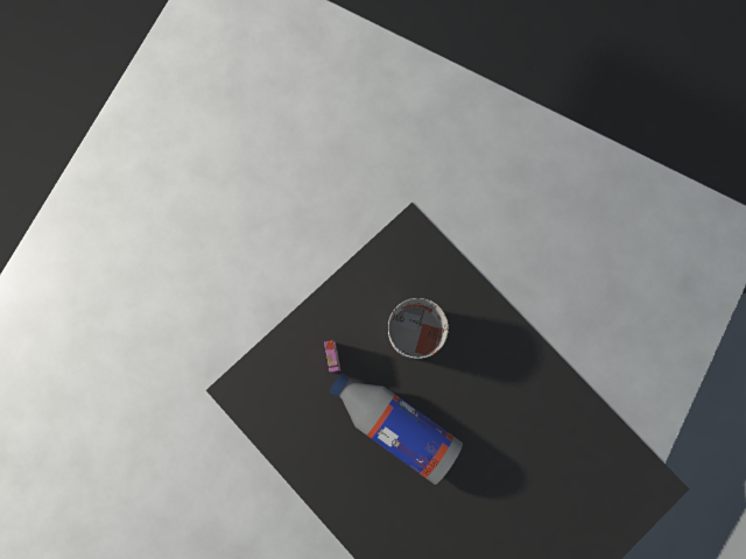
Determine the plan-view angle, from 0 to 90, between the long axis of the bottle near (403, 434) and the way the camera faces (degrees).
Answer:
54
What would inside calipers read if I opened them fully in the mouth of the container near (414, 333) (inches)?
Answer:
3.0
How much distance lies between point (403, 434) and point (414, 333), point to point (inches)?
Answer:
5.8
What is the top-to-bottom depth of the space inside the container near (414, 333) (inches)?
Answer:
3.1
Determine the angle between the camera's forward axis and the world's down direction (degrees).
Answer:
8
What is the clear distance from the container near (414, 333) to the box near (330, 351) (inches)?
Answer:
2.9
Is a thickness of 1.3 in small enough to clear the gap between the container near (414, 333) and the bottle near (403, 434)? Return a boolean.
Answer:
True
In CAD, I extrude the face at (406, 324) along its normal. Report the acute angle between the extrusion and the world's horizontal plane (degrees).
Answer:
90
